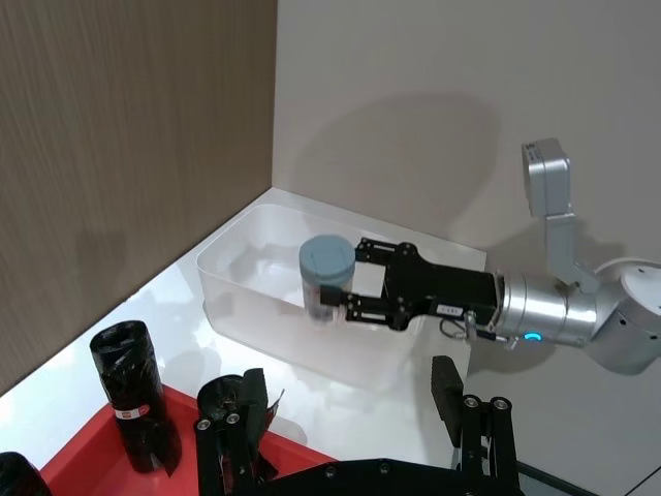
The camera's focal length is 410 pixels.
Q1. 21 mm wide hole, the lid near (326, 257) pass or not
Yes or no?
A1. no

Q2. Please determine how far apart the lid near (326, 257) and the black roll near (122, 350) are.
A2. about 188 mm

